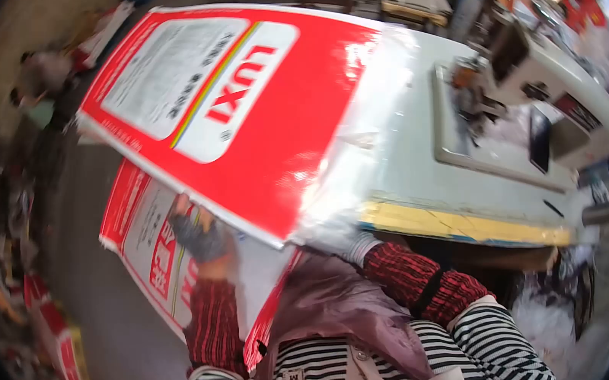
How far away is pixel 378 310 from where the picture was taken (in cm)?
37.0

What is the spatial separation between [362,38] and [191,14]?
59.7 centimetres

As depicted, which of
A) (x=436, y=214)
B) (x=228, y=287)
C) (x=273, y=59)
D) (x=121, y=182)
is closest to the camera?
(x=228, y=287)

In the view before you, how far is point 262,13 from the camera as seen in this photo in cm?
52.6

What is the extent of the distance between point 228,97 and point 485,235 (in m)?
0.643

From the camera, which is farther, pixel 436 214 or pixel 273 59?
pixel 273 59

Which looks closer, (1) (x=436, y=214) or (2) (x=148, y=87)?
(1) (x=436, y=214)

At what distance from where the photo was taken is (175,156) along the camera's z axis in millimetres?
487

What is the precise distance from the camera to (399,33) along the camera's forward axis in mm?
478

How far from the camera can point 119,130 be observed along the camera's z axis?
50.4 cm

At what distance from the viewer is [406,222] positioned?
407 mm

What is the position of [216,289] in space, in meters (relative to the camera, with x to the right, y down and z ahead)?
(-0.143, 0.164, 0.338)

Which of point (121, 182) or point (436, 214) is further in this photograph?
point (121, 182)

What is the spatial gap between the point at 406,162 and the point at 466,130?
14.4 cm

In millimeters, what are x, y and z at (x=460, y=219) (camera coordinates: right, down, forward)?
(310, 63, 390)

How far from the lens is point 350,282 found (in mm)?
459

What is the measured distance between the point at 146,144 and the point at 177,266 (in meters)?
0.373

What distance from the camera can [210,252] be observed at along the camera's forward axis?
34.7 centimetres

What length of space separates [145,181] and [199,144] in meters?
0.628

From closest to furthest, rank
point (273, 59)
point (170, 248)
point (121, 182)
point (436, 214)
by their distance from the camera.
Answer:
point (436, 214), point (273, 59), point (170, 248), point (121, 182)

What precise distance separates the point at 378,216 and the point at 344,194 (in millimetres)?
76

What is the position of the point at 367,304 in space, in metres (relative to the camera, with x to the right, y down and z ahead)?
(0.115, 0.214, 0.385)

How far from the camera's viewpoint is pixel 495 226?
37.4 centimetres
